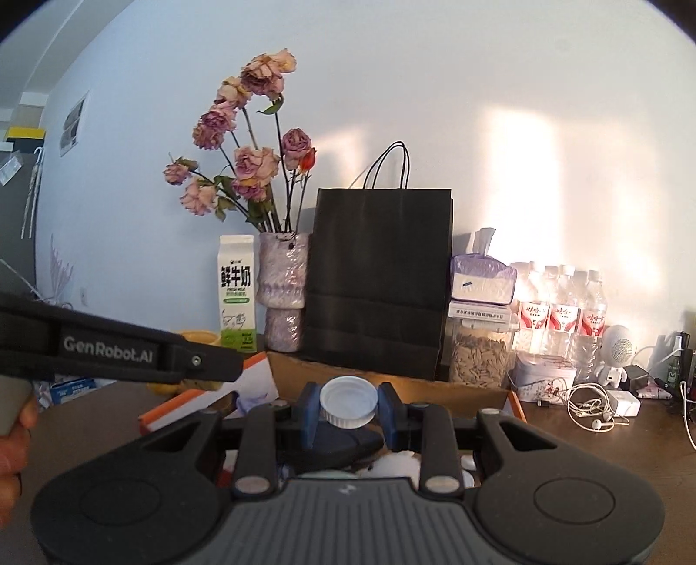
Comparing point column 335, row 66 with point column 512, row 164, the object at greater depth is point column 335, row 66.
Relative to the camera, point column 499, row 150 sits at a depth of 526 mm.
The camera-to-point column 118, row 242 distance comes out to 1012 mm.
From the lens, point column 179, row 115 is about 804 mm away.
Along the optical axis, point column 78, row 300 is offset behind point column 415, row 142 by 674 mm.
